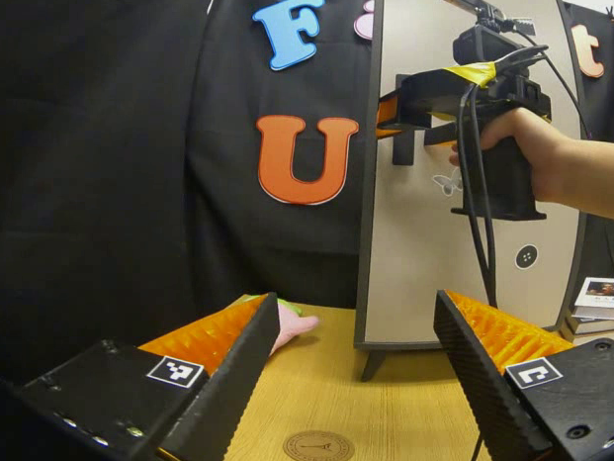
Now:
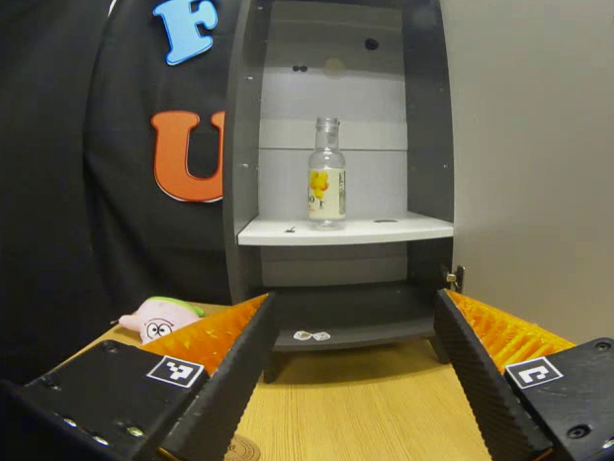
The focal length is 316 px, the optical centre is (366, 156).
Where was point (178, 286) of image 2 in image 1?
[271, 286]
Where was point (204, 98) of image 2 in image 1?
[311, 104]
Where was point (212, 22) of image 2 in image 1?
[314, 29]
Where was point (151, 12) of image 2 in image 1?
[251, 17]
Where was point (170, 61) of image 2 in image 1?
[274, 67]
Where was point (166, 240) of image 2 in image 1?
[265, 239]
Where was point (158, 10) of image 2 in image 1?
[258, 15]
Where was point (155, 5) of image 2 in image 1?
[254, 10]
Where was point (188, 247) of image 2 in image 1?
[288, 247]
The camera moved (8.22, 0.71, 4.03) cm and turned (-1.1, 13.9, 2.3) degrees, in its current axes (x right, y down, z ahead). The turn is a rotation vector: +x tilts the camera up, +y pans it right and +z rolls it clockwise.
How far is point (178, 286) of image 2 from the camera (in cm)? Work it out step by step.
In image 1: (271, 286)
Lens distortion: too large to triangulate
Estimated depth ≈ 76.0 cm
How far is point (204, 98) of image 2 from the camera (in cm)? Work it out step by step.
In image 1: (311, 104)
Lens distortion: too large to triangulate
Estimated depth ≈ 82.6 cm
